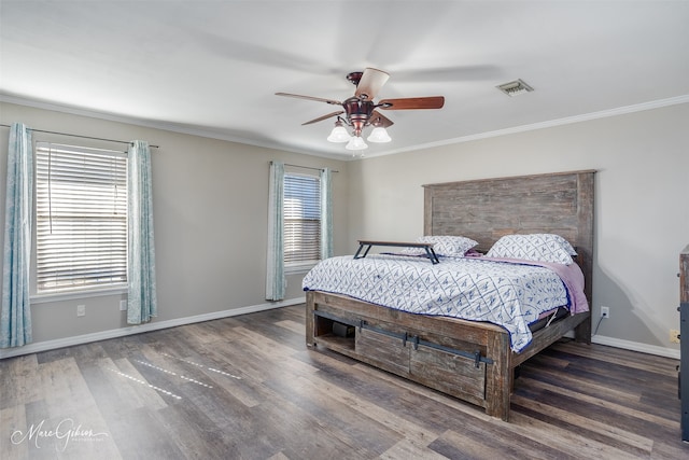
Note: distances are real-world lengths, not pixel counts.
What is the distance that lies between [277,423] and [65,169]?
3316mm

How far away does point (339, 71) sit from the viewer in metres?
2.72

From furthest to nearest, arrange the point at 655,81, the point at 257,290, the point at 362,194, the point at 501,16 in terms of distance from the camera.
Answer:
the point at 362,194 → the point at 257,290 → the point at 655,81 → the point at 501,16

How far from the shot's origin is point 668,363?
10.6ft

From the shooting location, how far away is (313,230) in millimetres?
5953

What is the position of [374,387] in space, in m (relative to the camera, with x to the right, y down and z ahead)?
(0.23, 1.20, 2.79)

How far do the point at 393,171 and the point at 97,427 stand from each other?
15.1ft

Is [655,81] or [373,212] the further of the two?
[373,212]

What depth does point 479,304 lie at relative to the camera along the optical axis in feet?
8.00

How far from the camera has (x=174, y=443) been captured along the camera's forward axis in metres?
2.08

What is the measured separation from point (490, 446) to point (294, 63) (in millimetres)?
2730

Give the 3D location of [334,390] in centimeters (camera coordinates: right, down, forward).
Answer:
(-8, 120, 273)

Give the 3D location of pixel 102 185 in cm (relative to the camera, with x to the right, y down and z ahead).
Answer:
(-259, -47, 390)

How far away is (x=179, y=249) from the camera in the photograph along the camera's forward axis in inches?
175

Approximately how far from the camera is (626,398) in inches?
102

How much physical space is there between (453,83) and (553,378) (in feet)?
8.25

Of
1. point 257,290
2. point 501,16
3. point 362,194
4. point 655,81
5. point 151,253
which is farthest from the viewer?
point 362,194

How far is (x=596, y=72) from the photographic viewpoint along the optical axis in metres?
2.76

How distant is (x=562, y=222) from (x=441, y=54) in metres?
2.49

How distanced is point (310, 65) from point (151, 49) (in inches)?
41.7

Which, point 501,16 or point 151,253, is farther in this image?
point 151,253

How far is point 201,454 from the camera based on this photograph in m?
1.98

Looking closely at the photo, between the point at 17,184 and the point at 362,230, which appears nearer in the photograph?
the point at 17,184
